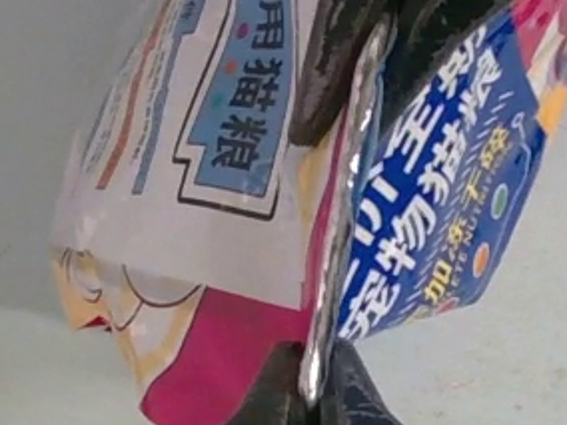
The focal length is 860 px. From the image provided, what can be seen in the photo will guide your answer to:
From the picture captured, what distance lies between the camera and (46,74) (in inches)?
18.19

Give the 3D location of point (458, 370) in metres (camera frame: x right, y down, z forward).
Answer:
(0.083, 0.075, 0.398)

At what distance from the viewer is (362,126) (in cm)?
12.9

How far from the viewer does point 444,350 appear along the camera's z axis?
0.401 metres

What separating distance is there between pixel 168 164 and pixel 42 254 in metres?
0.285

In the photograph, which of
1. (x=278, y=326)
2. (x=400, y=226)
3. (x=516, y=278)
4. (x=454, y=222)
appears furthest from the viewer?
(x=516, y=278)

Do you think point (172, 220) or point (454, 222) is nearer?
point (172, 220)

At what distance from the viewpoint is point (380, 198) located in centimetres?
19.5

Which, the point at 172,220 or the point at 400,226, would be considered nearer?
the point at 172,220

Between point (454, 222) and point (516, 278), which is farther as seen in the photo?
point (516, 278)

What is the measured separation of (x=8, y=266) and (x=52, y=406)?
0.075 m

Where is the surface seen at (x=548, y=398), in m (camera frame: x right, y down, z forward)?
(0.123, 0.086, 0.388)

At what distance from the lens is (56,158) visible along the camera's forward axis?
0.452 metres

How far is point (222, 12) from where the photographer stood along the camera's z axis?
0.596 ft

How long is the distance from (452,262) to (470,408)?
171 mm

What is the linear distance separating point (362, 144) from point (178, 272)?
0.177 feet

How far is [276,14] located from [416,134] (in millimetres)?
47

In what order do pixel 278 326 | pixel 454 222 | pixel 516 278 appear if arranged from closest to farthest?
pixel 278 326
pixel 454 222
pixel 516 278

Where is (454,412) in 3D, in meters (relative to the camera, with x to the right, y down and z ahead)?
(0.080, 0.094, 0.395)

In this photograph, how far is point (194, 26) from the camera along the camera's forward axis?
7.42 inches

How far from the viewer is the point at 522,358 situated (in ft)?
1.293

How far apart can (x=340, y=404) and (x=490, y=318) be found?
30.7cm

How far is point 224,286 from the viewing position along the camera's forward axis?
16.0cm
